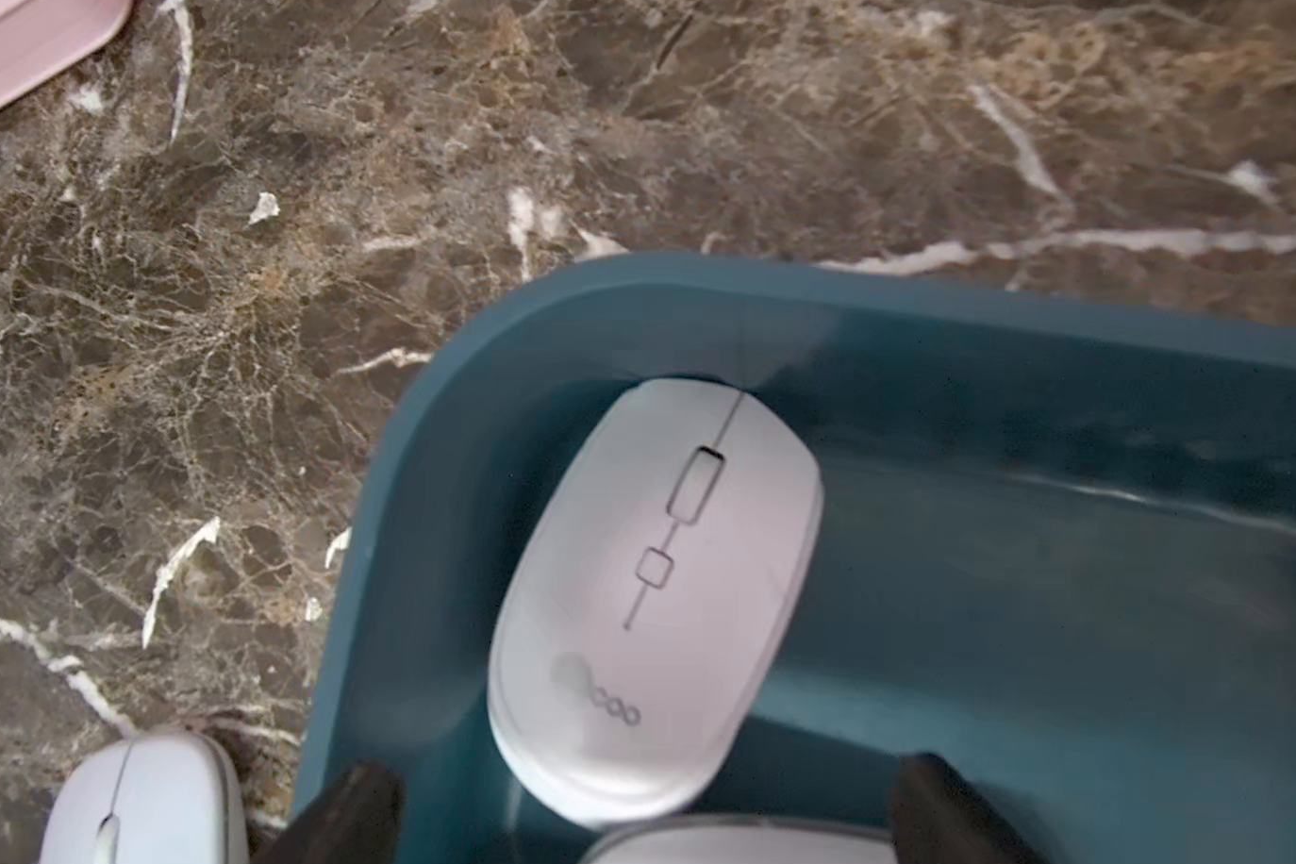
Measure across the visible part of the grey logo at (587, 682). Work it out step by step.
True size: about 2.1 cm
Endpoints: (554, 660), (640, 718)
Apparent size = sqrt((640 - 554)^2 + (718 - 660)^2) = 104 px
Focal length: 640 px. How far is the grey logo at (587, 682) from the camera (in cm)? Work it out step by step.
Distance from the camera = focal length * true size / apparent size = 640 * 2.1 / 104 = 12.9 cm
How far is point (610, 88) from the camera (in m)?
0.18
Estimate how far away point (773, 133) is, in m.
0.17
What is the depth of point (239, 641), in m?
0.19
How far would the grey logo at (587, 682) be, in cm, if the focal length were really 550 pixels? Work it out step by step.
Distance from the camera = focal length * true size / apparent size = 550 * 2.1 / 104 = 11.1 cm
